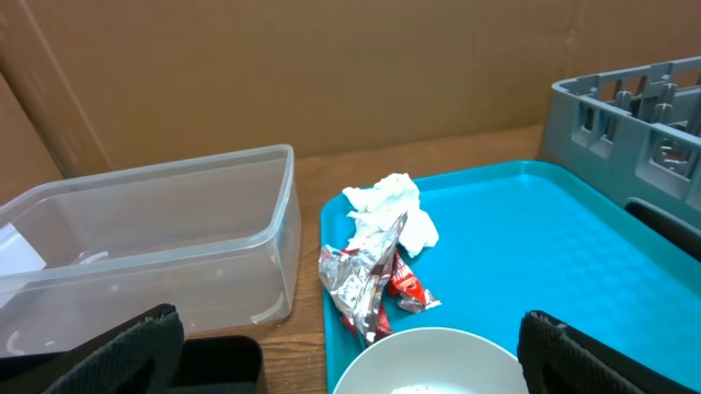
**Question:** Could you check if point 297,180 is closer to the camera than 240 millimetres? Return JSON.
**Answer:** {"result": false}

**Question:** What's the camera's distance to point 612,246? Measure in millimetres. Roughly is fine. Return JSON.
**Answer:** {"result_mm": 329}

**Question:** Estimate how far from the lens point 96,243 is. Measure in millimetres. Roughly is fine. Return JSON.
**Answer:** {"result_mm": 448}

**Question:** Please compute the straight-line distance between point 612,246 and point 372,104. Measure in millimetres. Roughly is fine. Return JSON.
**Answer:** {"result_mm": 388}

